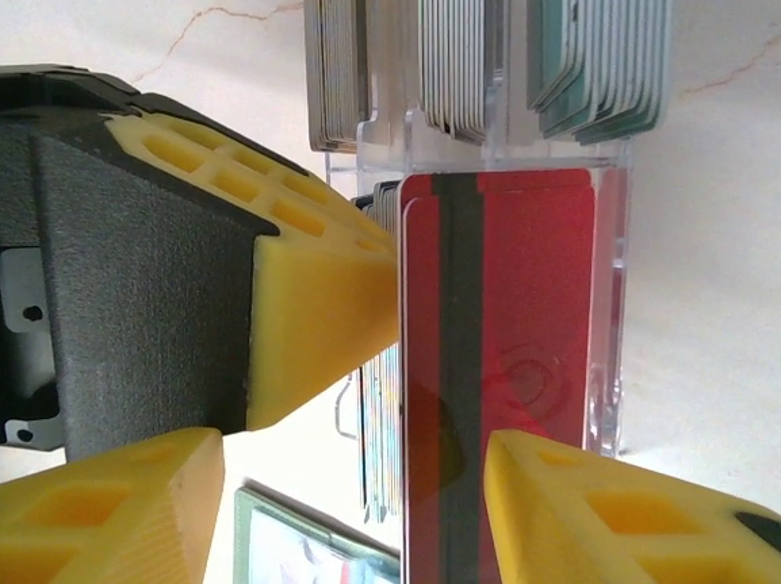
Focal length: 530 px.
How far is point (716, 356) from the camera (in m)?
0.16
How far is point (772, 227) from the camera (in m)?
0.15
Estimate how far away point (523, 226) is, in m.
0.09
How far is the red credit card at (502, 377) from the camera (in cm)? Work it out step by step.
Actual span ≈ 3.3 cm
Endpoints: (404, 379), (586, 377)
Span in the image = √((586 - 404)² + (379 - 377)²) = 182 px
Depth = focal length × actual span / span in the image = 530 × 3.3 / 182 = 9.6 cm
